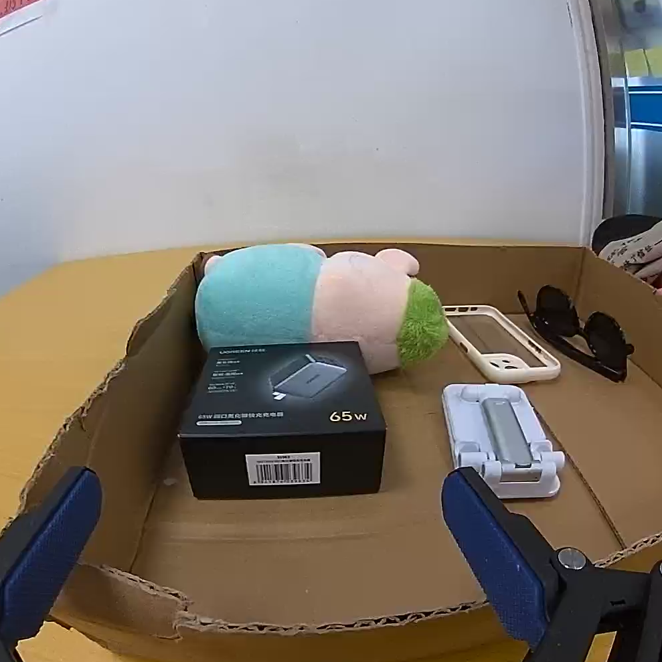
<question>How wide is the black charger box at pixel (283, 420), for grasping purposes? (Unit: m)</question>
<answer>Approximately 0.098 m.</answer>
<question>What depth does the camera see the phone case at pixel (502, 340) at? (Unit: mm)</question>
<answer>Approximately 350 mm.</answer>
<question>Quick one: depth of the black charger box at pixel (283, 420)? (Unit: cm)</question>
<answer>Approximately 19.4 cm.</answer>
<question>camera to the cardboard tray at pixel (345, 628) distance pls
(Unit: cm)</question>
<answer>Approximately 8.5 cm.</answer>
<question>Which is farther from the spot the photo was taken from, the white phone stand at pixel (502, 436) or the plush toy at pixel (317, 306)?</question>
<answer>The plush toy.</answer>
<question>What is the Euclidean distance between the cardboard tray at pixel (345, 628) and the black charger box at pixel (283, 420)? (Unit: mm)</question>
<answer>Approximately 115 mm.</answer>
